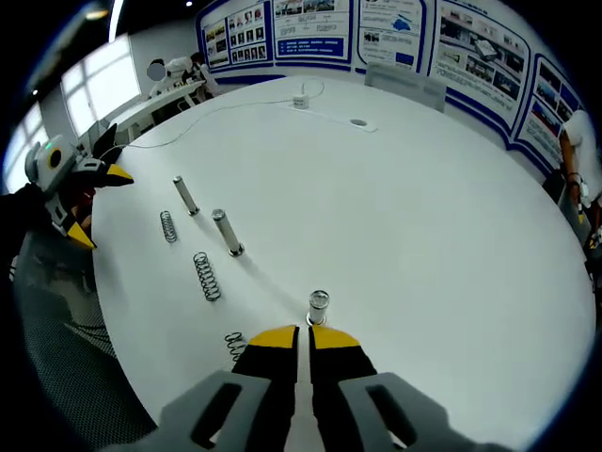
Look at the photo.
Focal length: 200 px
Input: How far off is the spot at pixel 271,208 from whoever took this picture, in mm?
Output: The depth is 234 millimeters.
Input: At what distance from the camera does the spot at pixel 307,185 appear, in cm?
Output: Roughly 25.9 centimeters.
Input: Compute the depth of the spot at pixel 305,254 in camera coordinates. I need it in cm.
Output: It's 19.6 centimeters away.
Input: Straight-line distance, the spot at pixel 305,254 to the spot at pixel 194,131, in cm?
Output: ~46.8 centimeters
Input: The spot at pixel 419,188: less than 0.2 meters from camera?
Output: No
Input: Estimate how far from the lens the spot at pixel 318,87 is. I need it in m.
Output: I'd estimate 0.670 meters.
